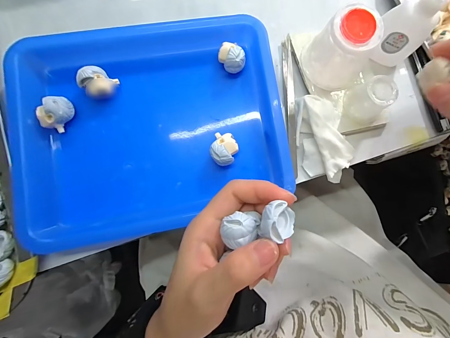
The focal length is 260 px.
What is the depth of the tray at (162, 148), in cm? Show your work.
Opposite edges: (8, 149), (283, 116)
Real span ~ 24.6 cm
Span in the image = sqrt((283 - 8)**2 + (149 - 116)**2) = 277 px
Distance = focal length * real span / span in the image = 260 * 24.6 / 277 = 23.1 cm
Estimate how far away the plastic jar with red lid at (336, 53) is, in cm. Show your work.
Opposite edges: (377, 11), (314, 85)
Real span ~ 8.6 cm
Span in the image = sqrt((377 - 314)**2 + (85 - 11)**2) = 97 px
Distance = focal length * real span / span in the image = 260 * 8.6 / 97 = 23.1 cm
